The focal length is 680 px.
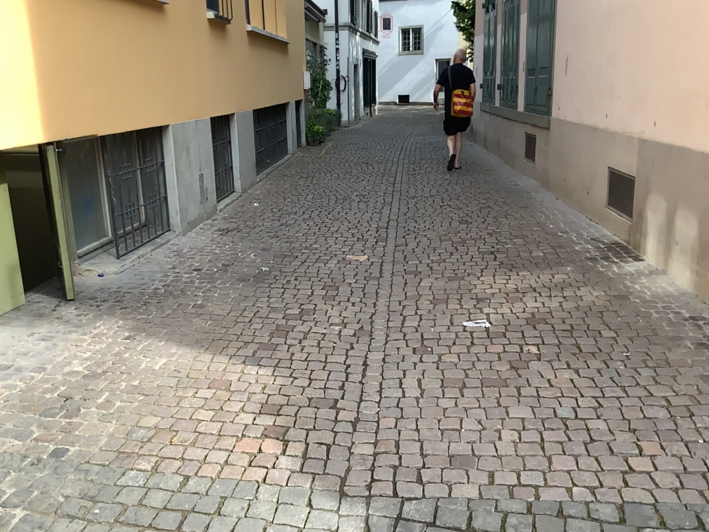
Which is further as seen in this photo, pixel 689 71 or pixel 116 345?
pixel 689 71

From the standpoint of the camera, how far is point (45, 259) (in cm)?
462

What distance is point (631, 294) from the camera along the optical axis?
4.51 meters

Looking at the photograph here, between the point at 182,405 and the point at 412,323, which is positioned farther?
the point at 412,323

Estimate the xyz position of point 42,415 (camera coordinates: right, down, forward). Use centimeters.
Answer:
(-137, 66, 295)

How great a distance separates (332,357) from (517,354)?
992mm

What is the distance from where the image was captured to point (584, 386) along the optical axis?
3252mm

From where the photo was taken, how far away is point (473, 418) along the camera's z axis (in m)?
3.02

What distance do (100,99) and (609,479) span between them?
13.0ft

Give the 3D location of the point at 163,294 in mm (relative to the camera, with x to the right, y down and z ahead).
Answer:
(-1321, 195, 4652)

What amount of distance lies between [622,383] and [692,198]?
180 cm

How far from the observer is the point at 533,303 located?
4426 mm

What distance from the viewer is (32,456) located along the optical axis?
263cm

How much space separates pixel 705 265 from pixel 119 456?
11.6ft

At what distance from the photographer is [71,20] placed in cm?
429

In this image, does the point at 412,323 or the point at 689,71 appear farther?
the point at 689,71

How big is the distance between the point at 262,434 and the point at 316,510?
57cm

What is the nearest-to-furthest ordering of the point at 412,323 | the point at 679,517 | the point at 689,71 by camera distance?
1. the point at 679,517
2. the point at 412,323
3. the point at 689,71

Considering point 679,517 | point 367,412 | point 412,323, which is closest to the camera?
point 679,517

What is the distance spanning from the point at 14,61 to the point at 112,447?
7.67ft

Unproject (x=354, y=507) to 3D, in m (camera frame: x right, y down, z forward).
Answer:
(0.00, 0.86, 2.42)

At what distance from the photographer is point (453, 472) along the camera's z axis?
263cm

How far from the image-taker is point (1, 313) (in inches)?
163
